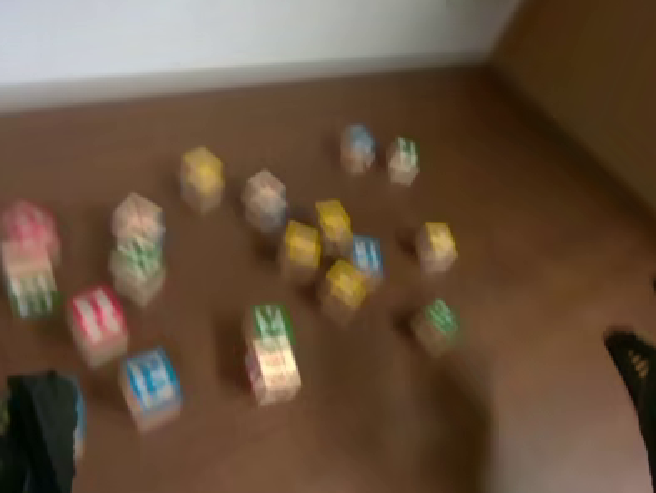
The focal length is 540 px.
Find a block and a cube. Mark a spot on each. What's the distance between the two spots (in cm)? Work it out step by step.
Block: at (152, 397), depth ≈ 37.7 cm
Cube: at (94, 315), depth ≈ 39.7 cm
Offset in the image plane ≈ 7.3 cm
Depth offset = 39.7 - 37.7 = 2.0 cm
Distance = sqrt(offset in the image plane^2 + depth offset^2) = sqrt(7.3^2 + 2.0^2) = 7.6 cm
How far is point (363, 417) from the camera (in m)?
0.46
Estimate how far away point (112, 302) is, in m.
0.41
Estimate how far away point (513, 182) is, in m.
0.81
